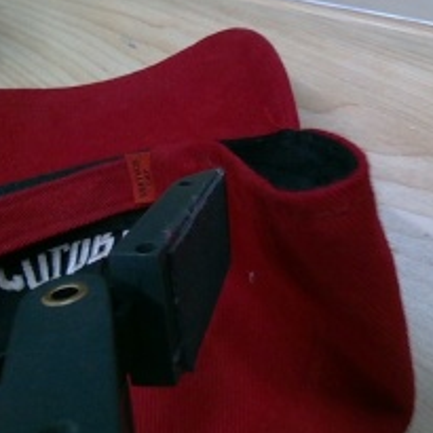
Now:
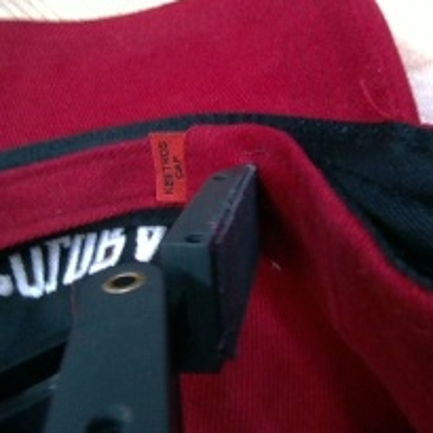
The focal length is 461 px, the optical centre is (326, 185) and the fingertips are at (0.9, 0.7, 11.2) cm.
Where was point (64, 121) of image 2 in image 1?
[62, 158]
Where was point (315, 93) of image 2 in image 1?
[243, 123]
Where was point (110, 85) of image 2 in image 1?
[96, 132]
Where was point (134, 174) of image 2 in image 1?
[117, 185]
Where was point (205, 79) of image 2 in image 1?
[169, 123]
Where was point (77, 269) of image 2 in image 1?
[76, 263]
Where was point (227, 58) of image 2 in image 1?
[184, 107]
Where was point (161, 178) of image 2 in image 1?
[136, 186]
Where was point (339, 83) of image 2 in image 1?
[257, 114]
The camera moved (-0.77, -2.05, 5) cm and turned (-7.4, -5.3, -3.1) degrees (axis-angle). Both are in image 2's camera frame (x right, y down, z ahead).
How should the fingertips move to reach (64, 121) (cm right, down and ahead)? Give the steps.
In image 1: (62, 158)
Lens distortion: small
Without the rotation = (62, 158) rotated by (7.4, 5.3, 3.1) degrees = (115, 87)
Shift in x = 115 − 64 = 51 px
Pixels from centre = 115 − 326 = -211 px
Depth = (focal length × move right − pixels from centre × move ahead) / shift = (461 × (-0.77) − (-211) × 5) / 51 = (-354.97 − (-1055)) / 51 = 700.03 / 51 = 13.7 cm
Right of the camera = (x − centre x) × depth / focal length = (64 − 326) × 13.7 / 461 = -7.8 cm
Down from the camera = (y − centre y) × depth / focal length = (121 − 185) × 13.7 / 461 = -1.9 cm
Offset = (right, down, depth) − fingertips = (-7.8, -1.9, 13.7) − (0.9, 0.7, 11.2) = (-8.7, -2.6, 2.5) cm
Is that point where the fingertips would close? no
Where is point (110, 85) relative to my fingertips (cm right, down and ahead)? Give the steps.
In image 1: (96, 132)
Lens distortion: small
Without the rotation = (96, 132) rotated by (7.4, 5.3, 3.1) degrees = (147, 63)
Shift in x = 147 − 110 = 37 px
Pixels from centre = 147 − 326 = -179 px
Depth = (focal length × move right − pixels from centre × move ahead) / shift = (461 × (-0.77) − (-179) × 5) / 37 = (-354.97 − (-895)) / 37 = 540.03 / 37 = 14.6 cm
Right of the camera = (x − centre x) × depth / focal length = (110 − 326) × 14.6 / 461 = -6.8 cm
Down from the camera = (y − centre y) × depth / focal length = (85 − 185) × 14.6 / 461 = -3.2 cm
Offset = (right, down, depth) − fingertips = (-6.8, -3.2, 14.6) − (0.9, 0.7, 11.2) = (-7.7, -3.9, 3.4) cm
Is that point where the fingertips would close? no
